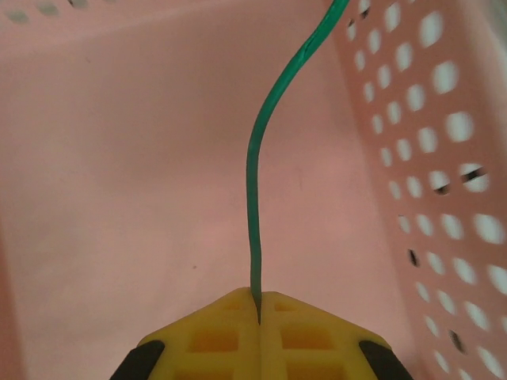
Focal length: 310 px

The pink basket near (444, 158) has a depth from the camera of 10.2cm.
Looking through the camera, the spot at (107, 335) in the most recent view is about 15.2cm away.
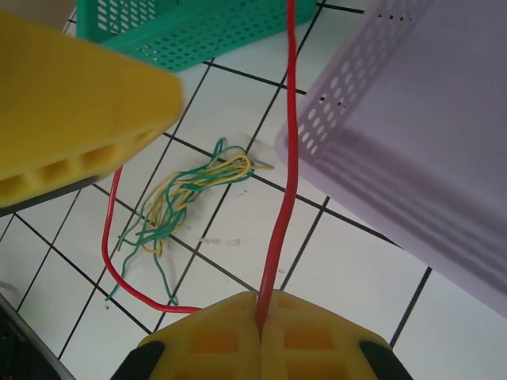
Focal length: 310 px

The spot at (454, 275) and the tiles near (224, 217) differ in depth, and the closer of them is the spot at (454, 275).
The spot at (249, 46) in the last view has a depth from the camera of 36.0cm.
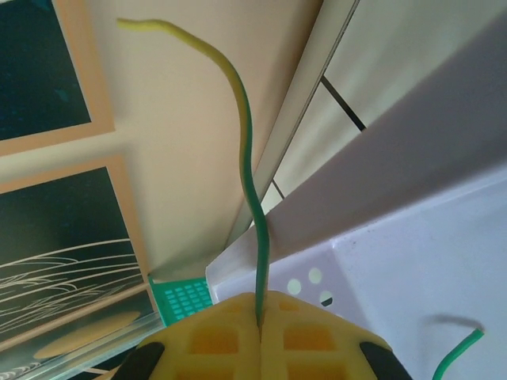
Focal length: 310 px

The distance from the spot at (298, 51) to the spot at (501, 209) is 13.7cm.
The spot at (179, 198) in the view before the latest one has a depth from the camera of 33.2cm.
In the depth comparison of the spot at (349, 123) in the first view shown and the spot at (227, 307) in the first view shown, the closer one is the spot at (227, 307) in the first view shown.
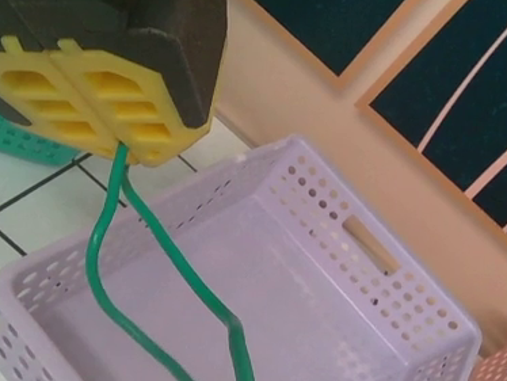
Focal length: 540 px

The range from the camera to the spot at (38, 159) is 41.5cm.
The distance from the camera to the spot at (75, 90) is 11.1cm.
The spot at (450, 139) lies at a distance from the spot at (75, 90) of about 51.0cm.
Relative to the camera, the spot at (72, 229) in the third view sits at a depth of 25.2cm.
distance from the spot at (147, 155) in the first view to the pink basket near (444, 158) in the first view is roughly 12.9cm
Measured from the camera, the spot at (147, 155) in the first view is 15.7cm away.
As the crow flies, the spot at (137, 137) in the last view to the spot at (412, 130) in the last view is 48.4cm.
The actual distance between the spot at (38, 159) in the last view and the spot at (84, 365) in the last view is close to 16.9cm.
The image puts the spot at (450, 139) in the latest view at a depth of 56.0cm.
